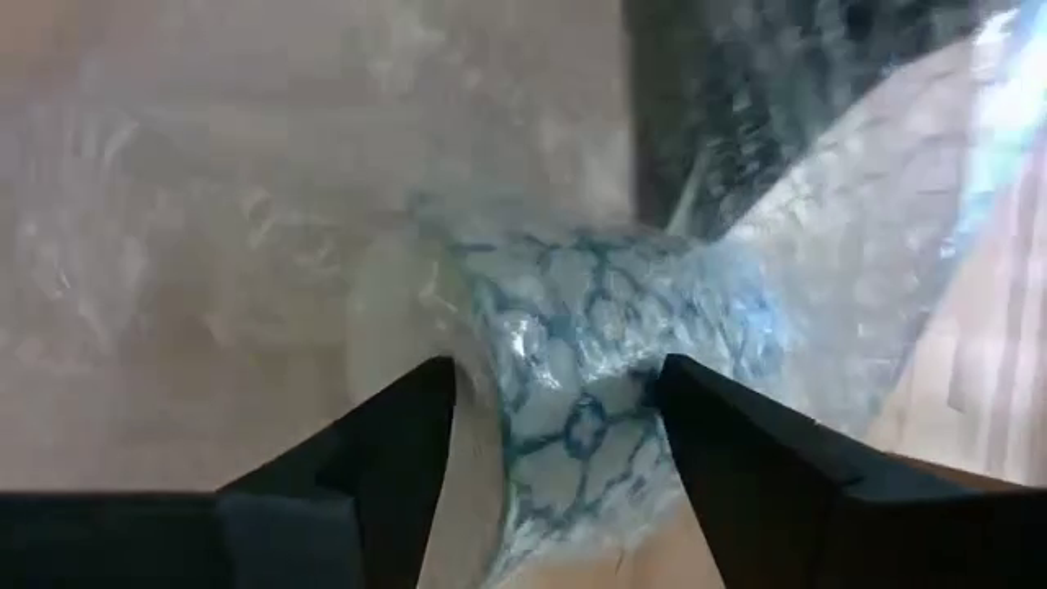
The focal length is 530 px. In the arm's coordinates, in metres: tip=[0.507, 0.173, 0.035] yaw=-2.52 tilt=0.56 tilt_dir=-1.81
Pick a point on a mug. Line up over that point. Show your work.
Mug: pixel (565, 411)
Where the gripper would land: (574, 386)
Gap right in the image: about -0.010 m
Gap up in the image: about -0.002 m
Image right, in the arm's axes = (cos(yaw), sin(yaw)) = (cos(-2.52), sin(-2.52)) = (-0.813, -0.582)
Image up, in the arm's axes = (-sin(yaw), cos(yaw)) = (0.582, -0.813)
Move = gap right * image right + gap up * image up = -0.010 * (-0.813, -0.582) + (-0.002) * (0.582, -0.813) = (0.007, 0.007) m
New position = tip + move = (0.507, 0.173) + (0.007, 0.007) = (0.514, 0.180) m
Distance to move = sqrt(0.007^2 + 0.007^2) = 0.010 m
Already lined up (within 0.02 m)? 0.010 < 0.02, so yes
